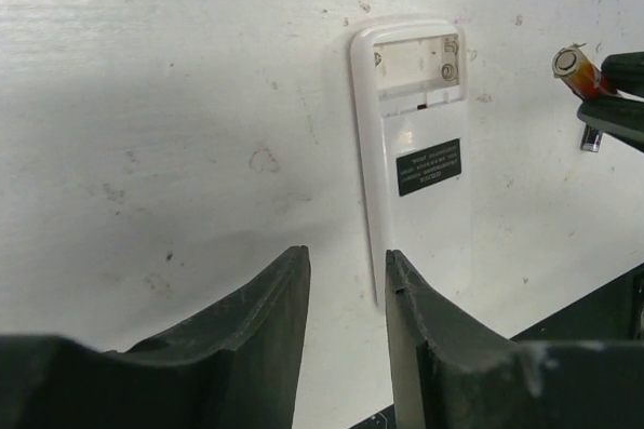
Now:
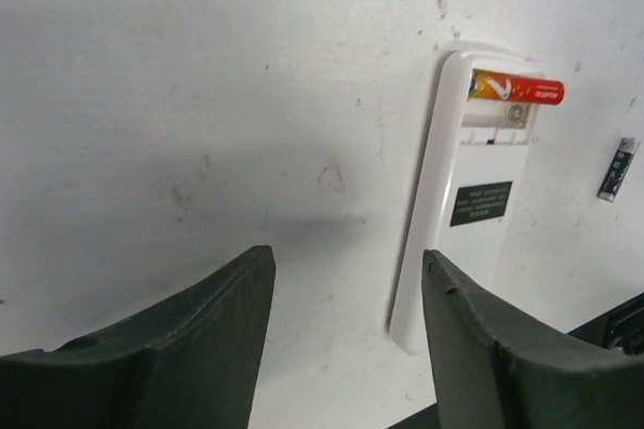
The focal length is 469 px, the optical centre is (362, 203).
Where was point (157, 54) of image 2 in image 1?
[61, 67]
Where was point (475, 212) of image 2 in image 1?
[425, 176]
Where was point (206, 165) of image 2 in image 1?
[132, 161]
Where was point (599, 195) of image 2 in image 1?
[582, 147]
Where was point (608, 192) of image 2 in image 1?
[591, 143]
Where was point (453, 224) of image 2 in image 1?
[403, 193]
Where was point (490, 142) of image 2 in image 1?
[420, 107]
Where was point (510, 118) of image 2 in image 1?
[444, 78]
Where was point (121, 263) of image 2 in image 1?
[68, 258]
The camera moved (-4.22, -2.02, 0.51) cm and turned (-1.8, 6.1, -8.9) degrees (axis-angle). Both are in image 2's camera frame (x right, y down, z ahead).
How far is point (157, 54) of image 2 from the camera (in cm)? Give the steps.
Same point in image 1: (61, 67)
Lens distortion: small
Corrected for the turn = (61, 67) rotated by (1.8, -6.1, 8.9) degrees = (10, -14)
Parallax in x = 10 - 157 = -147 px
Pixels from centre = 10 - 362 = -352 px
Depth = (focal length × move right - pixels from centre × move ahead) / parallax = (469 × (-4.22) - (-352) × 0.51) / (-147) = (-1979.18 - (-179.52)) / (-147) = -1799.66 / (-147) = 12.2 cm
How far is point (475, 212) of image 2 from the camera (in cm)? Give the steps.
Same point in image 1: (425, 176)
Lens distortion: small
Corrected for the turn = (425, 176) rotated by (1.8, -6.1, 8.9) degrees = (379, 168)
Parallax in x = 379 - 475 = -96 px
Pixels from centre = 379 - 362 = 17 px
Depth = (focal length × move right - pixels from centre × move ahead) / parallax = (469 × (-4.22) - 17 × 0.51) / (-96) = (-1979.18 - 8.67) / (-96) = -1987.85 / (-96) = 20.7 cm
